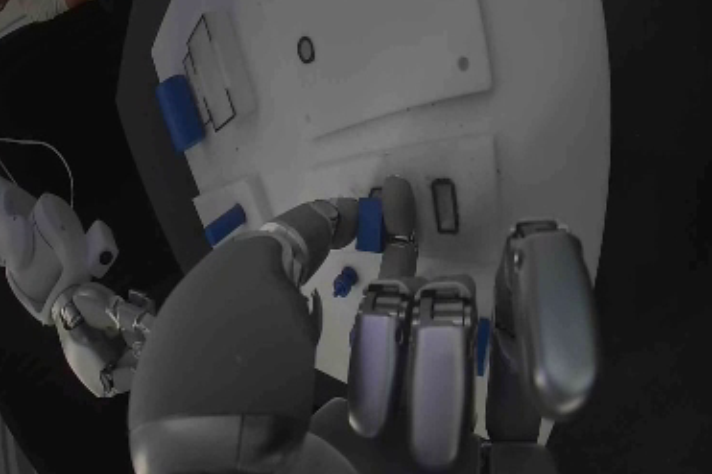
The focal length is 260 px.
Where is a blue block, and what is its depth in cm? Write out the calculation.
Location: (175, 96)
Endpoints: (168, 80), (193, 145)
Size in pixels = √((193 - 168)² + (145 - 80)²) = 70 px
True size ≈ 5.9 cm
Depth = focal length · true size / size in pixels = 260 · 5.9 / 70 = 21.9 cm
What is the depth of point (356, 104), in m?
0.125
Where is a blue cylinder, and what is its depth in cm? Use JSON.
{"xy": [225, 223], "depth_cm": 21.5}
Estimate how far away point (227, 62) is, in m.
0.156
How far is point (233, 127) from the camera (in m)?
0.206
